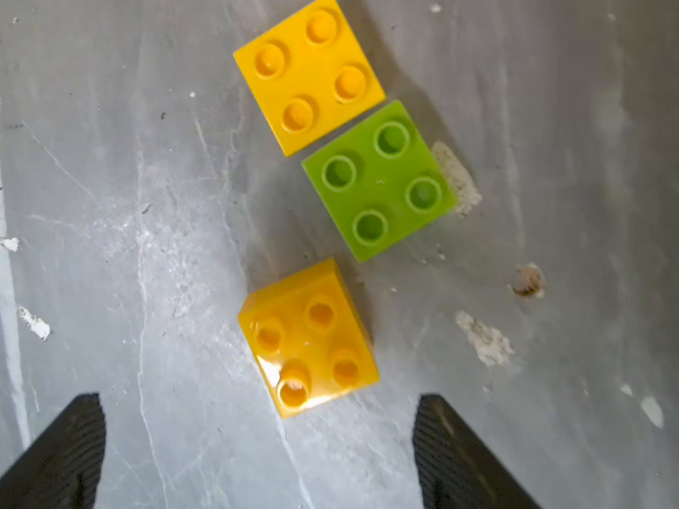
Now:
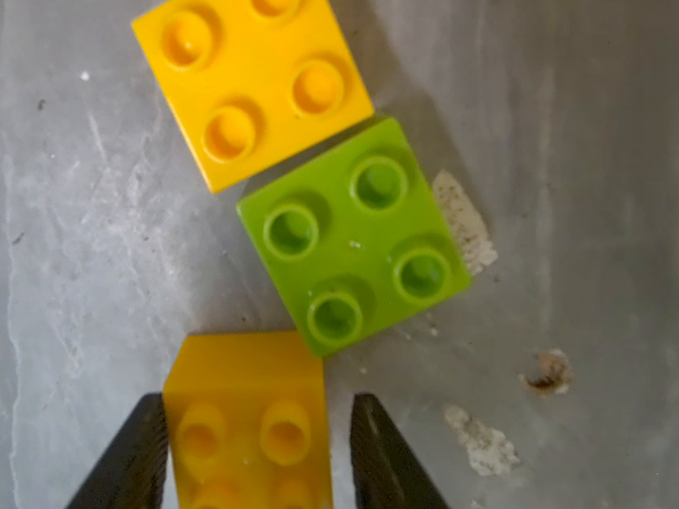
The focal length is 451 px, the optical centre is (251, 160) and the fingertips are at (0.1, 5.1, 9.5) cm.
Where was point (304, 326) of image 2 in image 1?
[349, 235]
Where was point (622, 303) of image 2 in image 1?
[574, 225]
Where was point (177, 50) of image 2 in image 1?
[263, 67]
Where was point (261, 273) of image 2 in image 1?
[318, 211]
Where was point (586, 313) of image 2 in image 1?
[549, 234]
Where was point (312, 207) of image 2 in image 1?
[351, 156]
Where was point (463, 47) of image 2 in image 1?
[443, 57]
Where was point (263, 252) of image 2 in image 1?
[321, 189]
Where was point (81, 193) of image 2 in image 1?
[190, 174]
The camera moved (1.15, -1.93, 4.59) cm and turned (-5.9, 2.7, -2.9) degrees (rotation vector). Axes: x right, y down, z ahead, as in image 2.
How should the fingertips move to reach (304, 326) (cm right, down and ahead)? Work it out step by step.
Match in image 1: (349, 235)
Lens distortion: small
With the camera's turn undone = (349, 235) rotated by (5.9, -2.7, 2.9) degrees = (323, 192)
Parallax in y = 192 − 326 = -134 px
Pixels from centre = 192 − 160 = 32 px
Depth = (focal length × move down − pixels from centre × move ahead) / parallax = (451 × (-1.93) − 32 × 4.59) / (-134) = (-870.43 − 146.88) / (-134) = -1017.31 / (-134) = 7.6 cm
Right of the camera ≈ 0.9 cm
Down from the camera ≈ 2.6 cm
Offset = (right, down, depth) − fingertips = (0.9, 2.6, 7.6) − (0.1, 5.1, 9.5) = (0.8, -2.5, -1.9) cm
Between the fingers? no
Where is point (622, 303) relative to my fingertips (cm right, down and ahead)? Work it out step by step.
Match in image 1: (574, 225)
Lens distortion: small
With the camera's turn undone = (574, 225) rotated by (5.9, -2.7, 2.9) degrees = (537, 192)
Parallax in y = 192 − 303 = -111 px
Pixels from centre = 192 − 160 = 32 px
Depth = (focal length × move down − pixels from centre × move ahead) / parallax = (451 × (-1.93) − 32 × 4.59) / (-111) = (-870.43 − 146.88) / (-111) = -1017.31 / (-111) = 9.2 cm
Right of the camera ≈ 7.5 cm
Down from the camera ≈ 2.7 cm
Offset = (right, down, depth) − fingertips = (7.5, 2.7, 9.2) − (0.1, 5.1, 9.5) = (7.4, -2.4, -0.3) cm
Between the fingers? no
